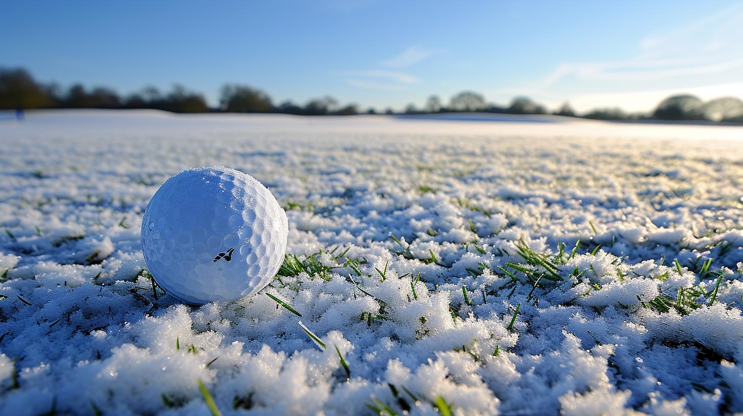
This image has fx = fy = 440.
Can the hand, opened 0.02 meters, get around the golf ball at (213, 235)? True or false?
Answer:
false
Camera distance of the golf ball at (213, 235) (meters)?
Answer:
0.128 meters
